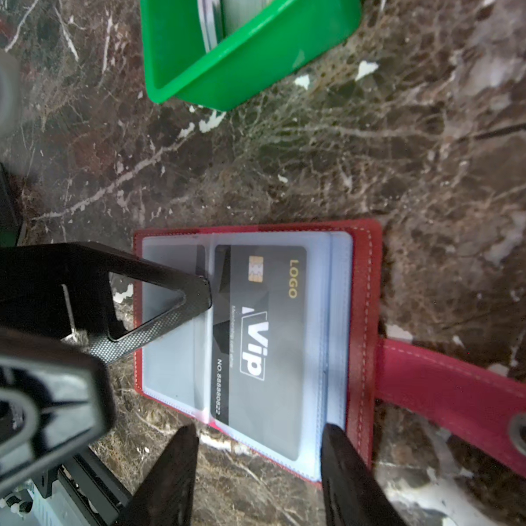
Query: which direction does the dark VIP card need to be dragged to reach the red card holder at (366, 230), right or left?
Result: Right
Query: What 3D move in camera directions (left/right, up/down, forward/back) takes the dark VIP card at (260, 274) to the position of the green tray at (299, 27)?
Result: Right 13 millimetres, then up 84 millimetres, then back 28 millimetres
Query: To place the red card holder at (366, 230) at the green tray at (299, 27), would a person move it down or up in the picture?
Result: Up
